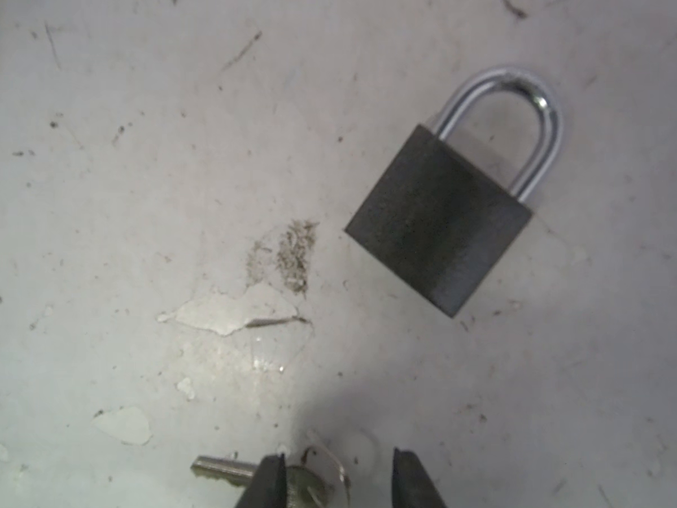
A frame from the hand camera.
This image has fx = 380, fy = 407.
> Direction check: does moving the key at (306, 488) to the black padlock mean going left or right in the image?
Right
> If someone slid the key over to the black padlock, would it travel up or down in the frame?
Up
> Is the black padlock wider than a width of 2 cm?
Yep
